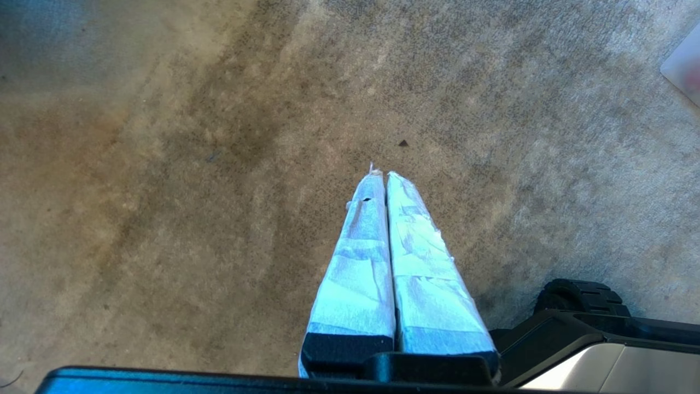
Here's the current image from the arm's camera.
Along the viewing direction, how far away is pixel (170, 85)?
52.3 centimetres
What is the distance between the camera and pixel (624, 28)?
52.0 centimetres
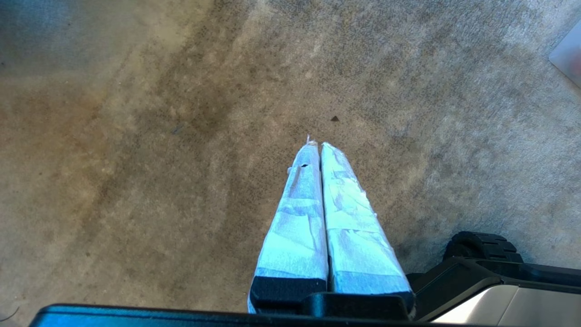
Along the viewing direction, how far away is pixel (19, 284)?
55.6 centimetres
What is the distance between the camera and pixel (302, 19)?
51.7 centimetres
